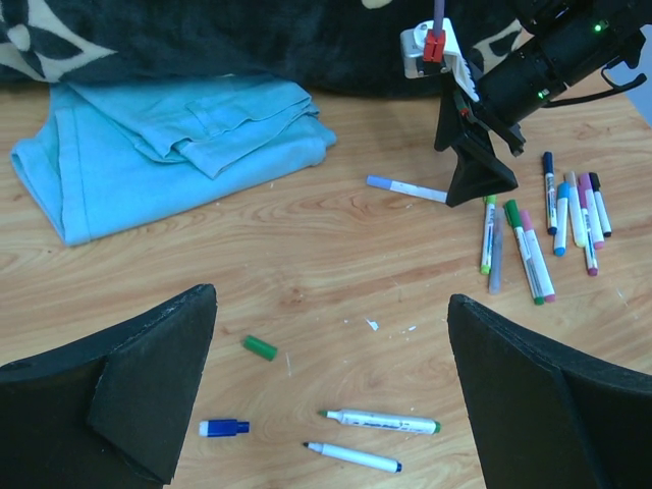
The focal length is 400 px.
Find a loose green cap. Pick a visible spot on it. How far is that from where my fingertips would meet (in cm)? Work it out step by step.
Where the fingertips would meet: at (330, 297), depth ≈ 14.9 cm
Loose green cap: at (260, 346), depth ≈ 36.0 cm
Ahead = object depth - fingertip depth = 36.0 - 14.9 = 21.1 cm
Right of the fingertips ≈ -6.4 cm
Down from the fingertips ≈ 7.1 cm
Straight-line distance = sqrt(ahead^2 + right^2 + down^2) = sqrt(21.1^2 + (-6.4)^2 + 7.1^2) = 23.2 cm
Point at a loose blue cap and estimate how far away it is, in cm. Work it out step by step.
Location: (223, 429)
Edge pixels: (198, 429), (249, 426)
Size in pixels = sqrt((249 - 198)^2 + (429 - 426)^2) = 51 px
Physical size ≈ 4.0 cm
Depth = focal length * physical size / size in pixels = 400 * 4.0 / 51 = 31.4 cm
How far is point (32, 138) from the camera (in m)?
0.388
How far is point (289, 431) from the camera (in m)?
0.341
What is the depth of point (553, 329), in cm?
44.8
